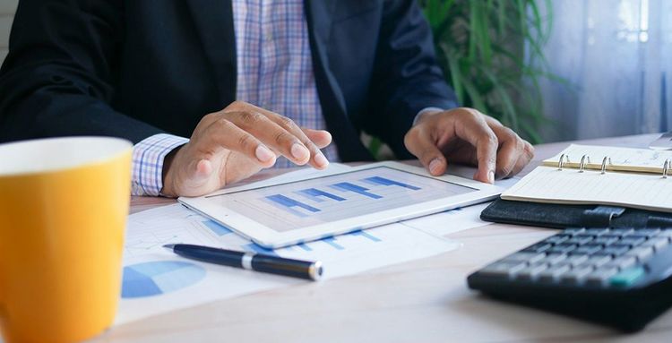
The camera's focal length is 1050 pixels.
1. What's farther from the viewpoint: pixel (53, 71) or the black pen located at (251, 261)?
Pixel (53, 71)
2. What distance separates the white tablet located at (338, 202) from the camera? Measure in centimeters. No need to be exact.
89 centimeters
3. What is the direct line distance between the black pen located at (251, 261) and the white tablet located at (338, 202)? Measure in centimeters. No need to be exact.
17 centimeters
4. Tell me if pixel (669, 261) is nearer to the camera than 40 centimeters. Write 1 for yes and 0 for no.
0
